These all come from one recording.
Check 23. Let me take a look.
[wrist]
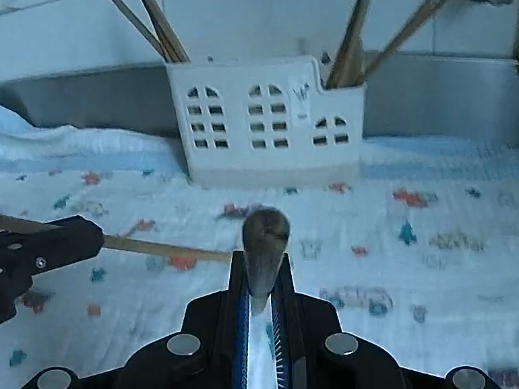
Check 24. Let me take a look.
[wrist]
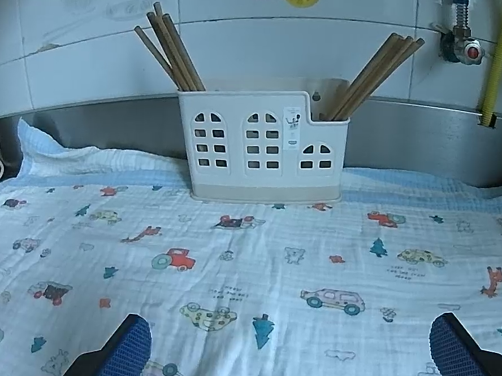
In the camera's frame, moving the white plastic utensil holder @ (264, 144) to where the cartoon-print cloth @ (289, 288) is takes 3cm right, 15cm down and 8cm back.
